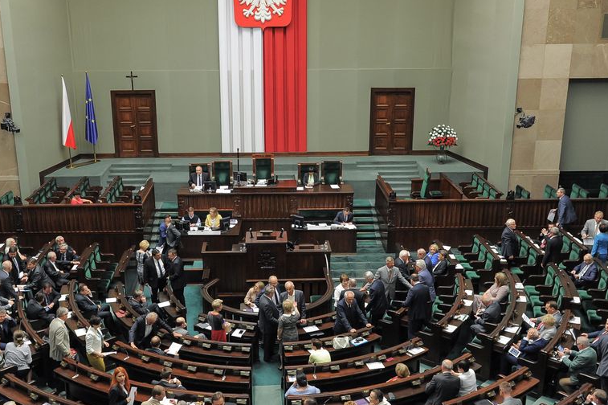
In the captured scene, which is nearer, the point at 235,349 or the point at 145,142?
the point at 235,349

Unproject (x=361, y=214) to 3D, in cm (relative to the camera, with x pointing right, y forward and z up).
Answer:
(140, 1573, -30)

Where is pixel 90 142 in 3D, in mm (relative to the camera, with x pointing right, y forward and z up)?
(-6361, 18549, 1781)

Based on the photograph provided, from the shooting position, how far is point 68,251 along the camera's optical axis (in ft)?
39.5

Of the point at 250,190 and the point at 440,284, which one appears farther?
the point at 250,190

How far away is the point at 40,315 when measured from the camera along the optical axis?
9611mm

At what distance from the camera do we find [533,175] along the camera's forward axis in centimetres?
1665

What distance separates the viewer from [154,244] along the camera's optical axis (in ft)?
46.4

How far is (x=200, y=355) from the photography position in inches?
347

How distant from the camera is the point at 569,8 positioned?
15.5 meters

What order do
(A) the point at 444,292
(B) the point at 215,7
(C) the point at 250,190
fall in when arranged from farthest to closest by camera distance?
(B) the point at 215,7
(C) the point at 250,190
(A) the point at 444,292

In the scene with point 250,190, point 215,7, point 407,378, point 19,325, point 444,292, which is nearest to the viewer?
point 407,378

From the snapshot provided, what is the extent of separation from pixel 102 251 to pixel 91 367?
19.7 ft

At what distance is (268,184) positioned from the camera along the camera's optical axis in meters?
15.3

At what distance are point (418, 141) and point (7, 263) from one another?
13.1 metres

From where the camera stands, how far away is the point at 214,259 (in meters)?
12.1

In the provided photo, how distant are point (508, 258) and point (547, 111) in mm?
5696

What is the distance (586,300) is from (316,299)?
181 inches

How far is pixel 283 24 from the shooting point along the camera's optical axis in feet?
60.7

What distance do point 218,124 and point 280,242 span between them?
8185 millimetres

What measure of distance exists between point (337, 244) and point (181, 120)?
7.78 meters

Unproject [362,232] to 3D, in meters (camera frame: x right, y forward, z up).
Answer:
(1.35, 14.96, -0.70)
